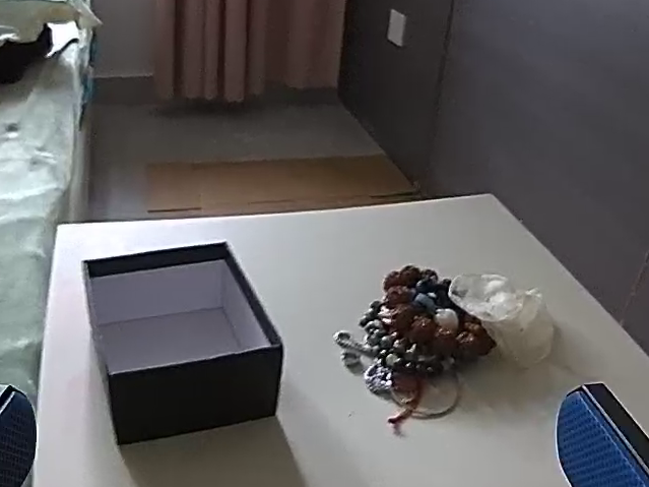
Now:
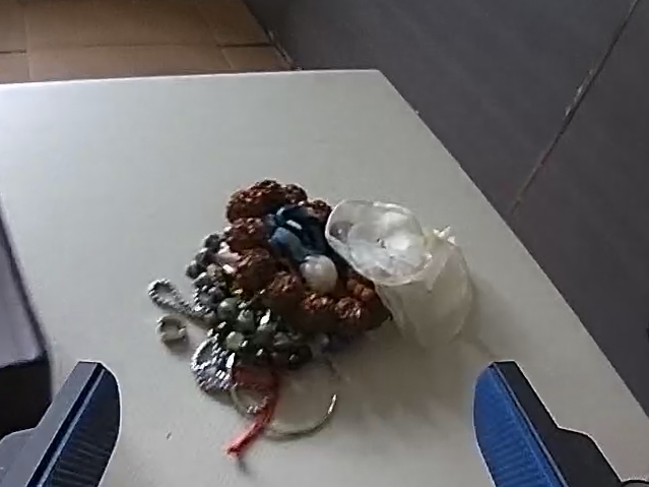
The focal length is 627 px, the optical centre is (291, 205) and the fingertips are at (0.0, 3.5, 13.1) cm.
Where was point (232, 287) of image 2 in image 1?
[389, 331]
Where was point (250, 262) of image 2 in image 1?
[399, 312]
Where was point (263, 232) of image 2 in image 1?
[408, 295]
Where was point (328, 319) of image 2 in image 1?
[451, 345]
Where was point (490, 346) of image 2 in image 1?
[572, 366]
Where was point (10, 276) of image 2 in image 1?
[251, 313]
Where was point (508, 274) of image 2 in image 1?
[584, 319]
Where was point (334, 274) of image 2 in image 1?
[456, 318]
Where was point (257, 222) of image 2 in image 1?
[403, 289]
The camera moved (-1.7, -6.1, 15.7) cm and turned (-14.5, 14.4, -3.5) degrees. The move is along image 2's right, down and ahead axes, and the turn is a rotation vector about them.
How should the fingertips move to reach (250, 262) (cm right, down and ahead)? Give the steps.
In image 1: (399, 312)
Lens distortion: small
Corrected for the turn = (399, 312) rotated by (14.5, -14.4, 3.5) degrees = (237, 153)
Parallax in y = 153 - 262 = -109 px
Pixels from centre = 153 - 205 = -52 px
Depth = (focal length * move down - pixels from centre * move ahead) / parallax = (627 * (-6.1) - (-52) * 15.7) / (-109) = (-3824.7 - (-816.4)) / (-109) = -3008.3 / (-109) = 27.6 cm
Right of the camera = (x - centre x) * depth / focal length = (250 - 291) * 27.6 / 627 = -1.8 cm
Down from the camera = (y - centre y) * depth / focal length = (262 - 205) * 27.6 / 627 = 2.5 cm
Offset = (right, down, depth) - fingertips = (-1.8, 2.5, 27.6) - (0.0, 3.5, 13.1) = (-1.8, -1.0, 14.5) cm
Between the fingers? no
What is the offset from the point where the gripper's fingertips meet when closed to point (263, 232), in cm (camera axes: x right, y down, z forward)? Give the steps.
In image 1: (408, 295)
Lens distortion: small
Corrected for the turn = (408, 295) rotated by (14.5, -14.4, 3.5) degrees = (247, 137)
Parallax in y = 137 - 232 = -95 px
Pixels from centre = 137 - 205 = -68 px
Depth = (focal length * move down - pixels from centre * move ahead) / parallax = (627 * (-6.1) - (-68) * 15.7) / (-95) = (-3824.7 - (-1067.6)) / (-95) = -2757.1 / (-95) = 29.0 cm
Right of the camera = (x - centre x) * depth / focal length = (263 - 291) * 29.0 / 627 = -1.3 cm
Down from the camera = (y - centre y) * depth / focal length = (232 - 205) * 29.0 / 627 = 1.2 cm
Offset = (right, down, depth) - fingertips = (-1.3, 1.2, 29.0) - (0.0, 3.5, 13.1) = (-1.3, -2.3, 15.9) cm
Between the fingers? no
